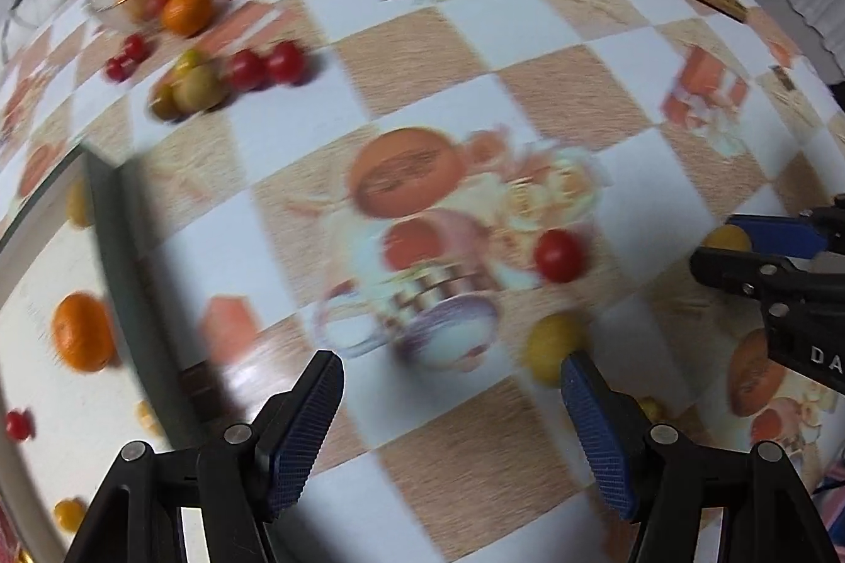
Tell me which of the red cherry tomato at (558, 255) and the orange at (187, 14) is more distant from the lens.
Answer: The orange sits farther back.
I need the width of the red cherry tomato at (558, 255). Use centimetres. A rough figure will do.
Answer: My estimate is 2 centimetres.
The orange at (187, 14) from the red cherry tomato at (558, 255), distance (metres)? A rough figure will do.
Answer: The distance is about 0.26 metres.
